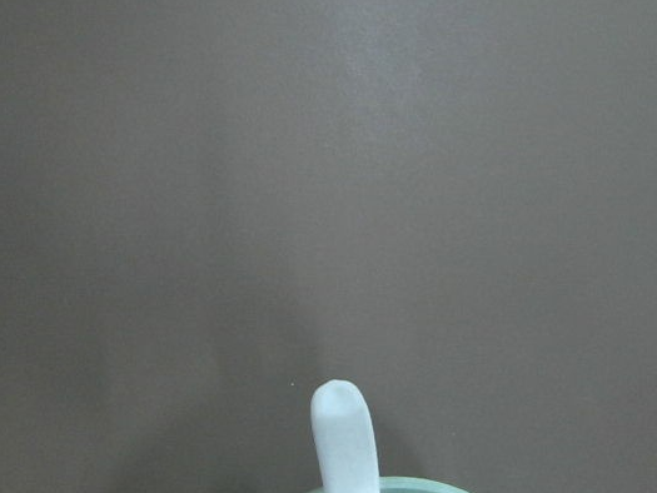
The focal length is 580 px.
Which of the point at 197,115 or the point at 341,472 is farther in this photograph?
the point at 197,115

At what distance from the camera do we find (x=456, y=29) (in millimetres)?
280

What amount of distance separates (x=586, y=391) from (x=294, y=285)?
14.2 centimetres

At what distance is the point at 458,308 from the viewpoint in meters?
0.255

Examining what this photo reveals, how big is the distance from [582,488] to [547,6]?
0.771ft

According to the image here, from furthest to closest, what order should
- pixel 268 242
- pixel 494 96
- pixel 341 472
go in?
pixel 494 96 → pixel 268 242 → pixel 341 472

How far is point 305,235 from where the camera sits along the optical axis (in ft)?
0.808

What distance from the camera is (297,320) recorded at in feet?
0.785

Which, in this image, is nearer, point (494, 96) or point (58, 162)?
point (58, 162)

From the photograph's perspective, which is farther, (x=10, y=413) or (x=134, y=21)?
(x=134, y=21)

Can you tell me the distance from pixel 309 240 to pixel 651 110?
0.650 ft

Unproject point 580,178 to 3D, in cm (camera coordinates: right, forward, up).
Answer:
(12.4, 28.1, 3.4)

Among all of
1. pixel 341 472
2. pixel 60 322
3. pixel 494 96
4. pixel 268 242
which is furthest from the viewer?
pixel 494 96

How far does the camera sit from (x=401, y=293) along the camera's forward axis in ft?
0.823

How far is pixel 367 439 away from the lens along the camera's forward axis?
0.687 ft

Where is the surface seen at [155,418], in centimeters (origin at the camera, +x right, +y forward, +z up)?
(-6.4, 22.2, -6.4)

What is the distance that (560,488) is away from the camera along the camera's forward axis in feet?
0.824

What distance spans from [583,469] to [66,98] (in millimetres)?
269

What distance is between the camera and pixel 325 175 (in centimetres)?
25.3

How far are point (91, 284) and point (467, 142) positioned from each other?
0.173m

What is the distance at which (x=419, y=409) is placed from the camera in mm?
244

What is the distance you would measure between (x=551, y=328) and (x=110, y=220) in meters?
0.196

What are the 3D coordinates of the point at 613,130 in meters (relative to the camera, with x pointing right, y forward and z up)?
(0.146, 0.290, 0.059)
